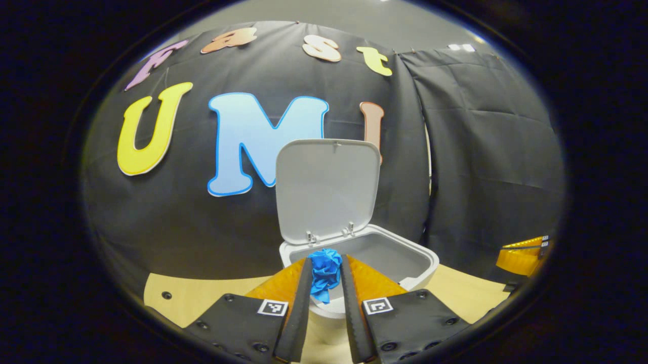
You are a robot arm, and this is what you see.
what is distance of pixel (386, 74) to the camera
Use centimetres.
I'd estimate 60.9 cm.
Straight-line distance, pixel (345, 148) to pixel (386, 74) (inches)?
Estimated: 29.0 in.
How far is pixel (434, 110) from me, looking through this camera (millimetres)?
Depth: 595 mm.
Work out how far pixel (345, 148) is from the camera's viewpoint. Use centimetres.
About 28.6 cm.
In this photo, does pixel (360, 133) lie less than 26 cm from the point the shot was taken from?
no
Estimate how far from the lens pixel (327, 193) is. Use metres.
0.301 m or so.
